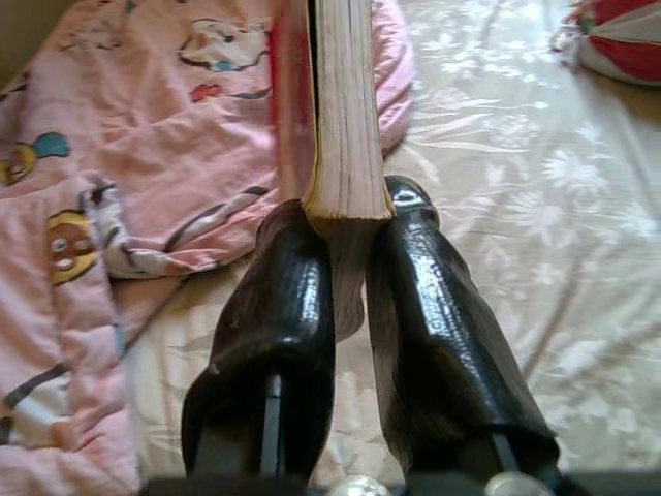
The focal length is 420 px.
* **camera range to point 96,224:** 418mm
* **camera range to point 57,293:** 384mm
* **camera range to point 628,329:** 422mm
* **camera range to point 515,318:** 431mm
* **camera range to point 234,33:** 762mm
